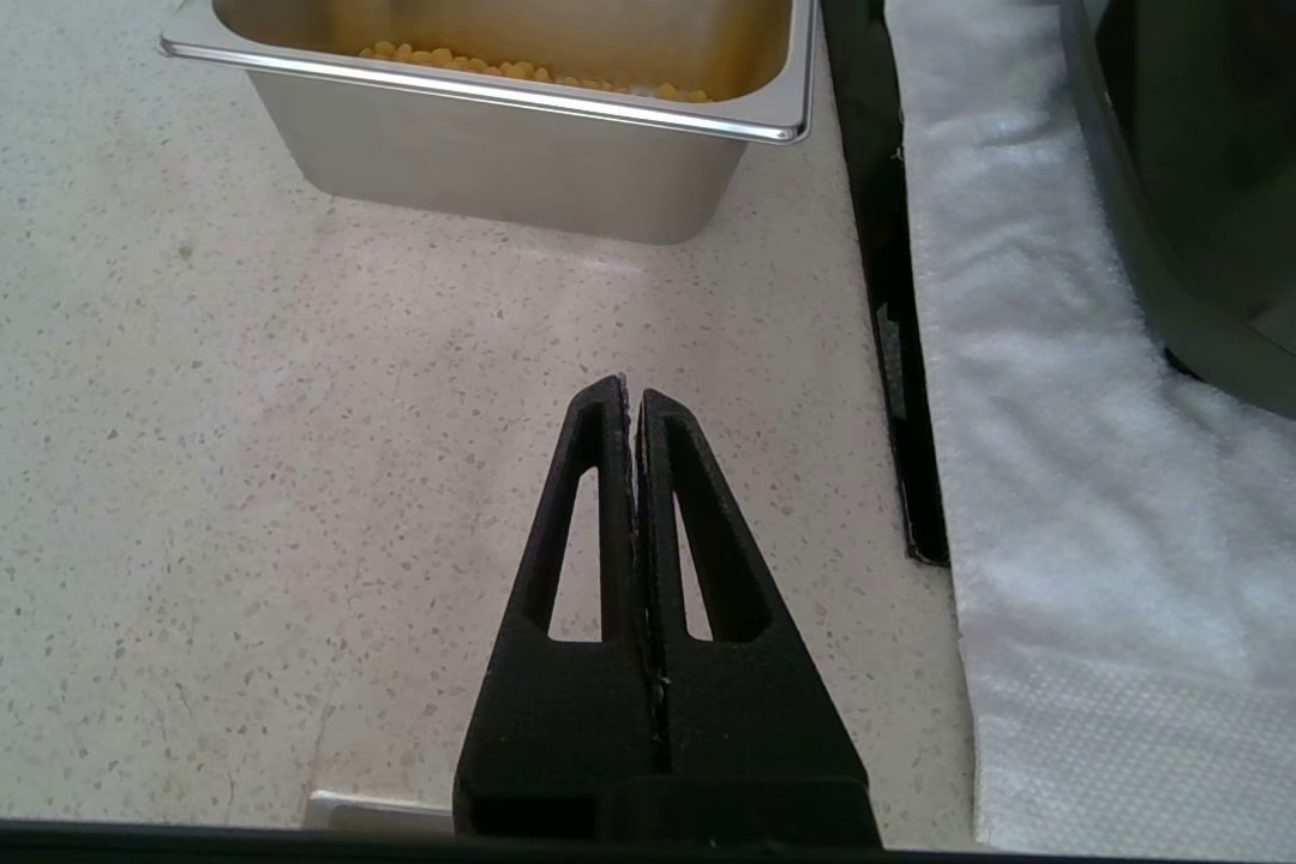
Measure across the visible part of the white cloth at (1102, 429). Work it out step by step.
True span ≈ 12.3 cm
Edge pixels: (937, 448), (1264, 412)
Apparent span = sqrt((1264 - 937)^2 + (448 - 412)^2) = 329 px
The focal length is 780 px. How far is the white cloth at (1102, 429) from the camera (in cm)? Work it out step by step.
Depth = focal length * true span / apparent span = 780 * 12.3 / 329 = 29.2 cm
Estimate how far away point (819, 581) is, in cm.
26.7
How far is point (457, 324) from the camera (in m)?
0.31
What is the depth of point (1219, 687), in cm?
24.6
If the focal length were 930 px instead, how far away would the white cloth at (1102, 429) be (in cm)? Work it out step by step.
Depth = focal length * true span / apparent span = 930 * 12.3 / 329 = 34.8 cm
